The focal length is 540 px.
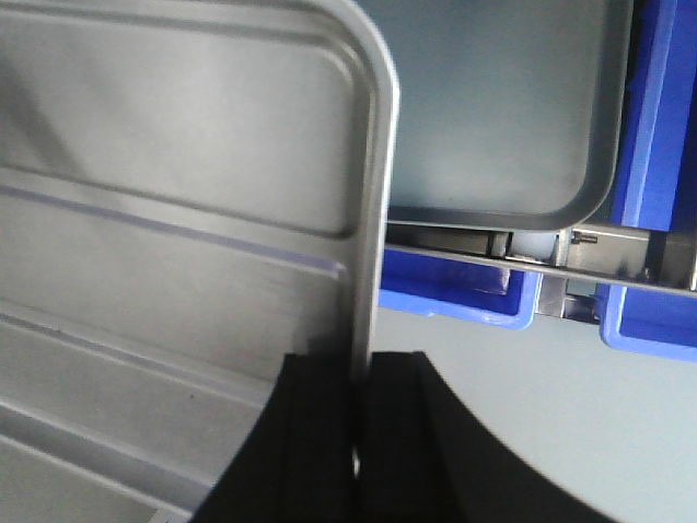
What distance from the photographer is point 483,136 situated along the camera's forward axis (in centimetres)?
30.4

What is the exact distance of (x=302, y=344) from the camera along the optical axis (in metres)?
0.136

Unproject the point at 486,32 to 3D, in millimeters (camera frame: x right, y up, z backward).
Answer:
(78, 130, -302)

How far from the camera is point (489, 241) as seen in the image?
0.314 meters

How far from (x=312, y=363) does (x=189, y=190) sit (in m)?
0.063

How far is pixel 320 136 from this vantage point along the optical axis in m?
0.124

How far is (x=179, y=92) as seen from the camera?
5.36 inches

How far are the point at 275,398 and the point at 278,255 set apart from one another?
45mm

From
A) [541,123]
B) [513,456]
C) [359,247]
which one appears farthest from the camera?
[541,123]

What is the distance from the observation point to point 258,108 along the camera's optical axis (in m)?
0.129

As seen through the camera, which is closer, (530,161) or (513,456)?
(513,456)

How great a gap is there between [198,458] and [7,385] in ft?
0.245

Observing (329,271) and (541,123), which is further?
(541,123)

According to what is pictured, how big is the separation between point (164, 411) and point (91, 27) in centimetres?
10.8

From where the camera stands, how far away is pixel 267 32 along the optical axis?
0.401 ft

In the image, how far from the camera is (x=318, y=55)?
0.119m

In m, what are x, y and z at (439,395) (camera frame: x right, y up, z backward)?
(0.016, -0.023, -0.095)

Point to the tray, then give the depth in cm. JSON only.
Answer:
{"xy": [186, 195], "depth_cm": 14.4}
